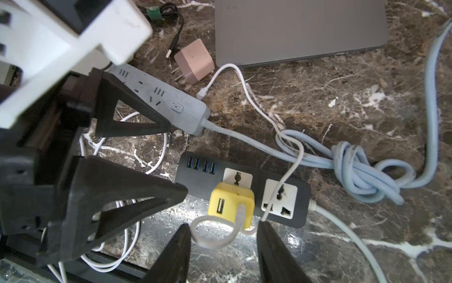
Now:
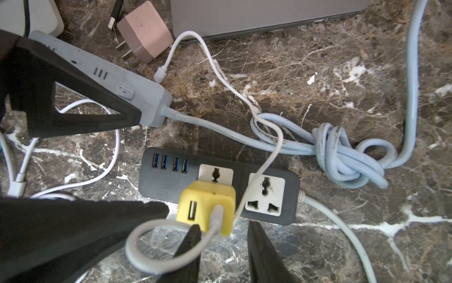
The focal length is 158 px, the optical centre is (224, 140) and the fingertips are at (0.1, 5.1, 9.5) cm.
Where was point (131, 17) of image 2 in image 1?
[185, 50]
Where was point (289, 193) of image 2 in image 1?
[300, 199]
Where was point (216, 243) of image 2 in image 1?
[239, 241]
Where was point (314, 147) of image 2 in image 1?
[333, 162]
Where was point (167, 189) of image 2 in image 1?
[197, 187]
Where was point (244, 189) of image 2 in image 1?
[262, 192]
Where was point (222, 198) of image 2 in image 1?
[244, 199]
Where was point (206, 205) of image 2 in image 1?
[232, 203]
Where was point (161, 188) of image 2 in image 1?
[193, 185]
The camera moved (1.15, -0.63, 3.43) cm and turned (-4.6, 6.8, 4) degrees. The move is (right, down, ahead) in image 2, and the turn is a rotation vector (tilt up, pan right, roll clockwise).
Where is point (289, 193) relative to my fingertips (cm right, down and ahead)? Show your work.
In image 1: (300, 199)
Lens distortion: small
With the camera's turn undone = (300, 199) rotated by (4.6, -6.8, -4) degrees = (280, 178)
Parallax in y = 178 − 193 = -15 px
Pixels from centre = 178 − 140 = 38 px
Depth = (focal length × move down − pixels from centre × move ahead) ÷ parallax = (158 × (-0.63) − 38 × 3.43) ÷ (-15) = (-99.54 − 130.34) ÷ (-15) = -229.88 ÷ (-15) = 15.3 cm
Right of the camera ≈ 6.2 cm
Down from the camera ≈ 4.7 cm
From the fingertips = (right, down, depth) − fingertips = (6.2, 4.7, 15.3) − (0.1, 5.1, 9.5) = (6.1, -0.4, 5.8) cm
Would the fingertips close on that exact spot? no
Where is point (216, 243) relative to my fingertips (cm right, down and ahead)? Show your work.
In image 1: (239, 241)
Lens distortion: small
With the camera's turn undone = (239, 241) rotated by (4.6, -6.8, -4) degrees = (226, 223)
Parallax in y = 223 − 243 = -20 px
Pixels from centre = 223 − 140 = 83 px
Depth = (focal length × move down − pixels from centre × move ahead) ÷ parallax = (158 × (-0.63) − 83 × 3.43) ÷ (-20) = (-99.54 − 284.69) ÷ (-20) = -384.23 ÷ (-20) = 19.2 cm
Right of the camera ≈ -1.1 cm
Down from the camera ≈ 11.6 cm
From the fingertips = (right, down, depth) − fingertips = (-1.1, 11.6, 19.2) − (0.1, 5.1, 9.5) = (-1.2, 6.5, 9.7) cm
Would the fingertips close on that exact spot? no
